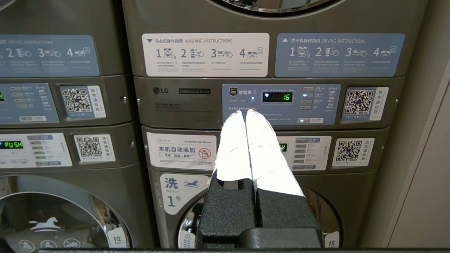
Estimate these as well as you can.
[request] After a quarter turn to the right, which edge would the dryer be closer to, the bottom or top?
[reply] bottom
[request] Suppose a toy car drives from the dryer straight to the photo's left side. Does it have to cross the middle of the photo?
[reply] yes
